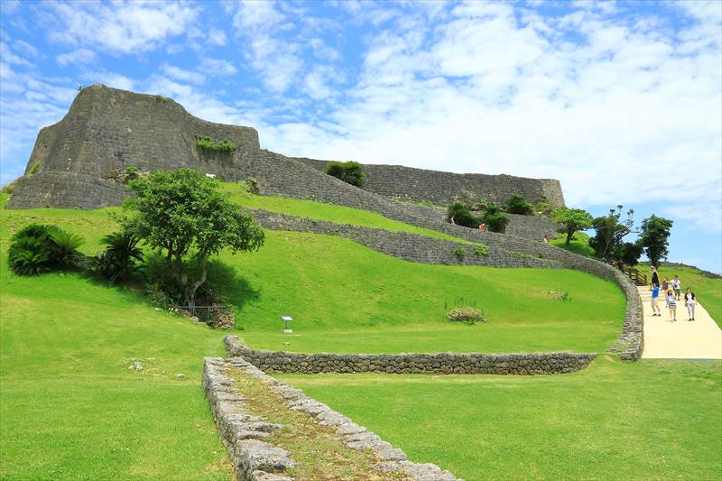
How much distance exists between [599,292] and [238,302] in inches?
876

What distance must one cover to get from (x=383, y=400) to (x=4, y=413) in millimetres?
7089

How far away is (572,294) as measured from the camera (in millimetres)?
31688

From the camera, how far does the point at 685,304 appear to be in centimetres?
2806

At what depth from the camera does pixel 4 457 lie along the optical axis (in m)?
7.17

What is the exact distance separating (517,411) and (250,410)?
5628 millimetres

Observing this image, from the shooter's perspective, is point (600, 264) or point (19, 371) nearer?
point (19, 371)

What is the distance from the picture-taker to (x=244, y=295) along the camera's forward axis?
76.2ft

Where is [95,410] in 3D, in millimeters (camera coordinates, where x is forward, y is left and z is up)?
(9664, 4823, -3079)

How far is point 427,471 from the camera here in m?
5.37

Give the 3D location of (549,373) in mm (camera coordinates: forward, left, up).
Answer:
(16844, -5951, -4196)

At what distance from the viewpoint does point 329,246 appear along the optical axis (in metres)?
30.1

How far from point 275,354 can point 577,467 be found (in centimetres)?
903

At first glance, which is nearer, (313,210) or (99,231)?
(99,231)

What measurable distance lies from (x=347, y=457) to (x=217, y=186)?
19976 mm

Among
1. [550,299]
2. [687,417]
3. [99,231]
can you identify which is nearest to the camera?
[687,417]

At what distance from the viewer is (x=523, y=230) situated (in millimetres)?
53000

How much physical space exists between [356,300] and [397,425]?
623 inches

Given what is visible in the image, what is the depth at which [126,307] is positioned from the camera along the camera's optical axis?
1994cm

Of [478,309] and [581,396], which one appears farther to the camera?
[478,309]

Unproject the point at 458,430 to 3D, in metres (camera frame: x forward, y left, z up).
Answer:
(9.24, -1.68, -3.29)

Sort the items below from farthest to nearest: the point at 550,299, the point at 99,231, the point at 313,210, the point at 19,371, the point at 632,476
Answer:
1. the point at 313,210
2. the point at 550,299
3. the point at 99,231
4. the point at 19,371
5. the point at 632,476

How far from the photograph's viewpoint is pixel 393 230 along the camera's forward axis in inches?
1401
